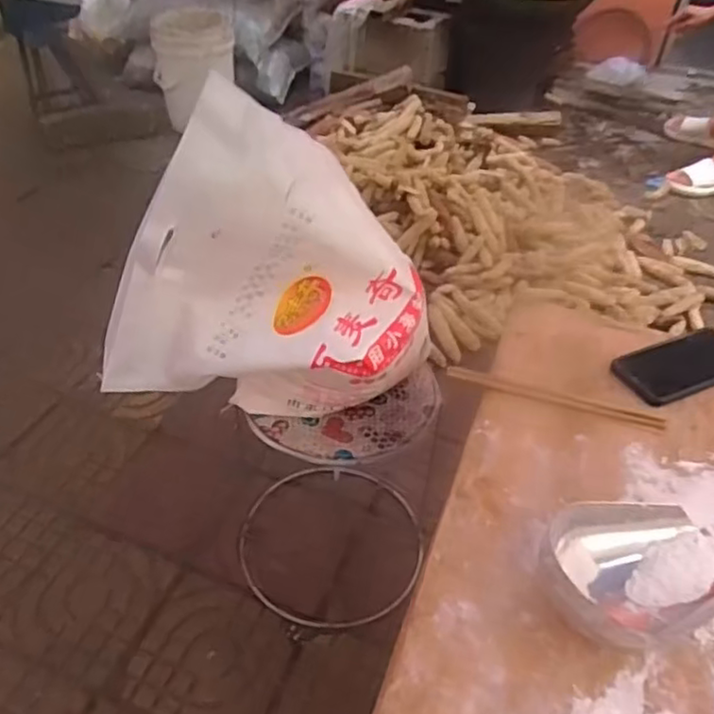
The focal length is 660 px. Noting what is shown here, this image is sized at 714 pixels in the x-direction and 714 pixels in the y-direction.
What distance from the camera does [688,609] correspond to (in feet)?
1.816

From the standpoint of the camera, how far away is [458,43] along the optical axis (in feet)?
8.742

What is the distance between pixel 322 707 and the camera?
3.300 feet

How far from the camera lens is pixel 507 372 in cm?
76.7

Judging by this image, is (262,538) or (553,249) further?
(553,249)

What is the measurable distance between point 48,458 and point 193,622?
0.499m

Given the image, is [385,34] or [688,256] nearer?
[688,256]

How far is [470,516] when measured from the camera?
0.628 meters

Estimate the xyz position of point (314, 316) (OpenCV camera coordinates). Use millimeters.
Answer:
(-53, -48, 815)

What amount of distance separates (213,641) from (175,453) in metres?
0.437

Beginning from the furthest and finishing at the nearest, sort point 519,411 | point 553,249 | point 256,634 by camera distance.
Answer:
point 553,249 > point 256,634 > point 519,411

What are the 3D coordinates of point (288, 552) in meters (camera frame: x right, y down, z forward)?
(-0.130, 0.368, 1.229)

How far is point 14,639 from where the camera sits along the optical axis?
1091mm

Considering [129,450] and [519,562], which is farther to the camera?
[129,450]

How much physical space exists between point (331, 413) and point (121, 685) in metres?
0.589

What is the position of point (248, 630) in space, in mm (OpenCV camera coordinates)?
(-188, 476, 1124)

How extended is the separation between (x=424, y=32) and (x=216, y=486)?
5.847ft

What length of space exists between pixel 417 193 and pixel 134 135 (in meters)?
1.094

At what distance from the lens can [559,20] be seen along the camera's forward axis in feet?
8.471

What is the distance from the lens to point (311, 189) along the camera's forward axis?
2.458 feet

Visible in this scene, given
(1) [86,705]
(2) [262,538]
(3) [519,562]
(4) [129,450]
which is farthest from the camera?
(4) [129,450]

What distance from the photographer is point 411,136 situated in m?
2.160

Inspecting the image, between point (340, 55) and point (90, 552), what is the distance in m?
2.020
